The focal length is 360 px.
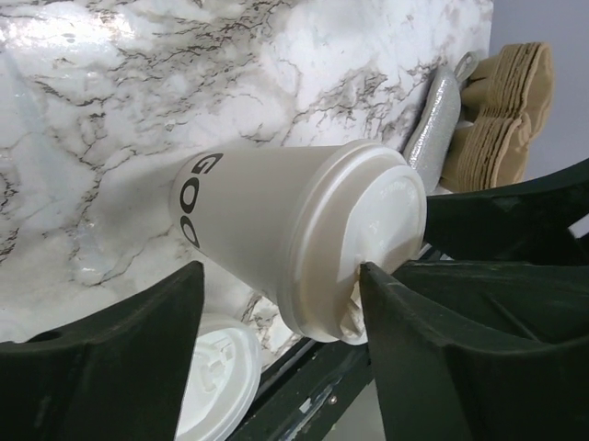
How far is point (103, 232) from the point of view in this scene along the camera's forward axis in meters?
0.185

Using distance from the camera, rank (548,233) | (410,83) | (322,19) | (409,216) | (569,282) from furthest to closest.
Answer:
(410,83)
(322,19)
(548,233)
(409,216)
(569,282)

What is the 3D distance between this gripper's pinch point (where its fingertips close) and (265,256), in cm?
1.3

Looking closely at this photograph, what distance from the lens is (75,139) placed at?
16.6cm

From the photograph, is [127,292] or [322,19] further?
[322,19]

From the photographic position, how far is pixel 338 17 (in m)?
0.277

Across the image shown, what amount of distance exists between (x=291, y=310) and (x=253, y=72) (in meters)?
0.164

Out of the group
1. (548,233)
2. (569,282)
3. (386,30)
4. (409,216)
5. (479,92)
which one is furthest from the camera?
(479,92)

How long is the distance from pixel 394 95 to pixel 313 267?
291 millimetres

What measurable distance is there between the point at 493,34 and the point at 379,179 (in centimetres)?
58.0

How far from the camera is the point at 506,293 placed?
137mm

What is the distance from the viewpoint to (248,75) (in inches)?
9.03

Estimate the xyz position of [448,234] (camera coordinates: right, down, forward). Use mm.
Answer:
(84, 5, 200)

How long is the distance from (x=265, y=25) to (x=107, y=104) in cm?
11.5

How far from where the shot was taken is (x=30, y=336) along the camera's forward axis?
17.1cm

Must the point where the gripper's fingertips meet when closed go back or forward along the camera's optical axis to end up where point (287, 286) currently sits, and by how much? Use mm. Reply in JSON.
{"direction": "back", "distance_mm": 18}

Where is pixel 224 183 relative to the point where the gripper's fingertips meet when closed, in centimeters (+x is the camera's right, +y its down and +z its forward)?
(-2.8, -3.8, 2.0)

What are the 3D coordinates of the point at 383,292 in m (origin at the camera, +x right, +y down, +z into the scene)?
(0.026, 0.021, 0.109)

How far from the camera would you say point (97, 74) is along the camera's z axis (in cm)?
16.7

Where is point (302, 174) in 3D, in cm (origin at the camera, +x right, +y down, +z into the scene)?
(0.2, -1.9, 13.8)

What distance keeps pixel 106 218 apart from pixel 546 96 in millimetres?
540

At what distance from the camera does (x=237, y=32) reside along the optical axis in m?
0.216

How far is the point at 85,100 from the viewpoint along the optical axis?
16.5 centimetres

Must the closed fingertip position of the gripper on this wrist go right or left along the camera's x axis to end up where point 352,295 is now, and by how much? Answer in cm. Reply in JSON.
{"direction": "right", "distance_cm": 2.8}

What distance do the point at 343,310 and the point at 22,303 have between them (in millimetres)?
148

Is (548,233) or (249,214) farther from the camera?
(548,233)

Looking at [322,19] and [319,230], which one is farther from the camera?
[322,19]
